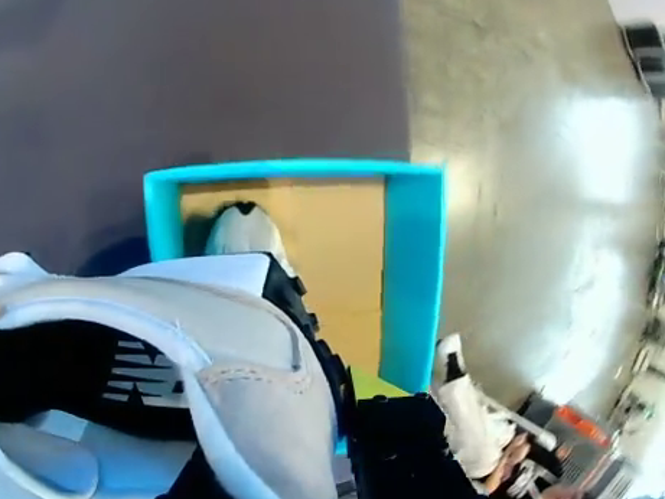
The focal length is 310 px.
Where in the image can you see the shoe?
(205, 377)

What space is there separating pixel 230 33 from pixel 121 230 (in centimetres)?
30.8

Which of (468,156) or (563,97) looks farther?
(563,97)

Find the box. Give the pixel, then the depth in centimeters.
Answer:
(413, 263), 38.3 centimeters

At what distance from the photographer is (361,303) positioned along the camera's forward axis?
18.28 inches

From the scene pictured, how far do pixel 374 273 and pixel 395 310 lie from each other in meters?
0.07

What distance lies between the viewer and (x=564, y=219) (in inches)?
72.79

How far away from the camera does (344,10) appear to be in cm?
36.4

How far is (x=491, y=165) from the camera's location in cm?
147.6

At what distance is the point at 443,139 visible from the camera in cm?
134.3

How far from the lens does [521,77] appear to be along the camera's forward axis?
56.70 inches

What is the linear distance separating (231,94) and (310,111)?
111 mm

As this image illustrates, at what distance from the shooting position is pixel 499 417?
1300 mm

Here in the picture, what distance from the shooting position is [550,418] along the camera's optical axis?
183.7 cm

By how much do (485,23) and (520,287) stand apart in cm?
172.9

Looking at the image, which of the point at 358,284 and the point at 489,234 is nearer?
the point at 358,284

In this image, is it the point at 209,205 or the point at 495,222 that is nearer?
the point at 209,205

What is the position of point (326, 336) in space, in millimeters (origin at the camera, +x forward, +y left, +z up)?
(459, 9, -135)

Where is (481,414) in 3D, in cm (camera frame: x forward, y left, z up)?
(106.1, -64.9, -71.0)
